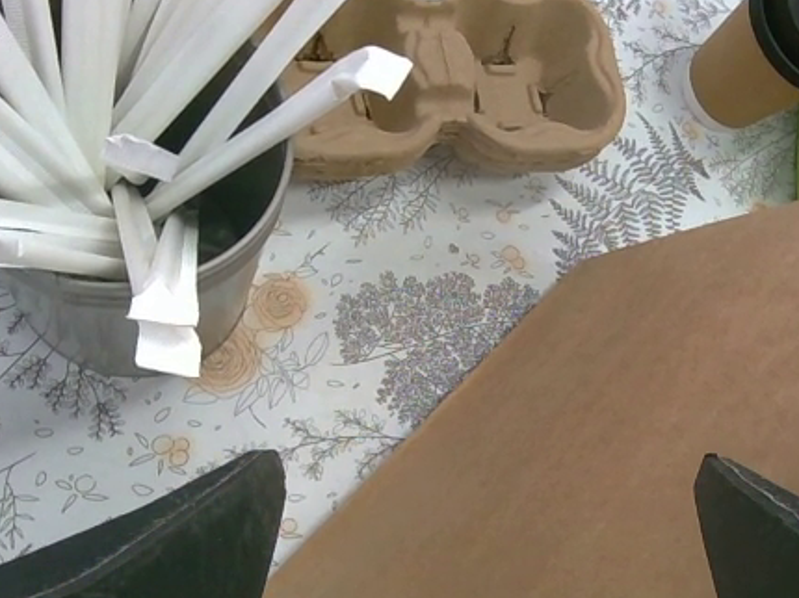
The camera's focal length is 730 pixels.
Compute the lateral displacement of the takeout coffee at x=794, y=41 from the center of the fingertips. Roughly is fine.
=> right: 18 centimeters
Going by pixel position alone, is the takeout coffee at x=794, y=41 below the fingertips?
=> no
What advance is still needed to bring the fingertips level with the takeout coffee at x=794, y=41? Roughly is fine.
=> approx. 35 centimeters
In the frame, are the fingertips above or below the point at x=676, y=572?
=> above
